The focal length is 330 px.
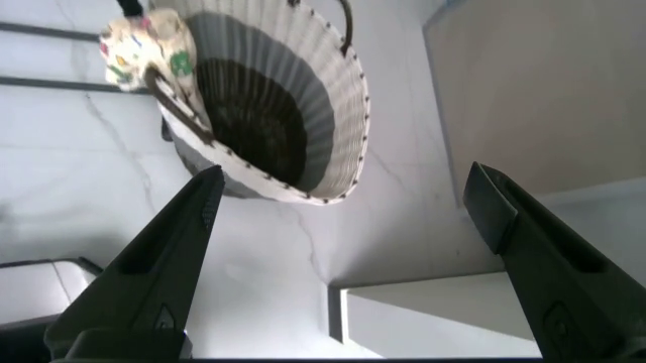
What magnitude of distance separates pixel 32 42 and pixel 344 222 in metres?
0.965

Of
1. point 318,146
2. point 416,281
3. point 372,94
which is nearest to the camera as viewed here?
point 318,146

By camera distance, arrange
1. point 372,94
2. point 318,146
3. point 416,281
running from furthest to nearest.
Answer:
1. point 372,94
2. point 416,281
3. point 318,146

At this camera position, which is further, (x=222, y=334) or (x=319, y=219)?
(x=319, y=219)

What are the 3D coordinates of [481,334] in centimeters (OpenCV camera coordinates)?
(23.9, 22.6, 47.8)

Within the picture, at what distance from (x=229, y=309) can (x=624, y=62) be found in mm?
1206

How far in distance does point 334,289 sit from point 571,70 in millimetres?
927

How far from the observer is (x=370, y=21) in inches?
50.30

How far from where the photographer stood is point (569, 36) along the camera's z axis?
0.923 m

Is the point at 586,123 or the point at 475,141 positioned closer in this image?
the point at 586,123

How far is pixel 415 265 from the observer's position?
1.135m

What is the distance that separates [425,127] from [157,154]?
945 millimetres

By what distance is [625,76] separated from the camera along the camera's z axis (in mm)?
821

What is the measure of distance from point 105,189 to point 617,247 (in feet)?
4.657

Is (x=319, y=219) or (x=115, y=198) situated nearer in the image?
(x=115, y=198)

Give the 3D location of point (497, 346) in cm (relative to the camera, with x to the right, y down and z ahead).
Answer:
(24.9, 23.2, 45.5)

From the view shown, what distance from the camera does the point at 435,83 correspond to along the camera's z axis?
4.368 ft

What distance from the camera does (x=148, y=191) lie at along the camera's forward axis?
0.858 metres

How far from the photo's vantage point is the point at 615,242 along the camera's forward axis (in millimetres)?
939

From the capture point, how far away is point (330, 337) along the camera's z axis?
0.968 metres

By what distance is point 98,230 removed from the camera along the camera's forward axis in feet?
2.631

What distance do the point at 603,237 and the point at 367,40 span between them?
101.0 cm

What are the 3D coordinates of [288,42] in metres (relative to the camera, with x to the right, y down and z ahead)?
(-0.069, -0.302, 0.715)
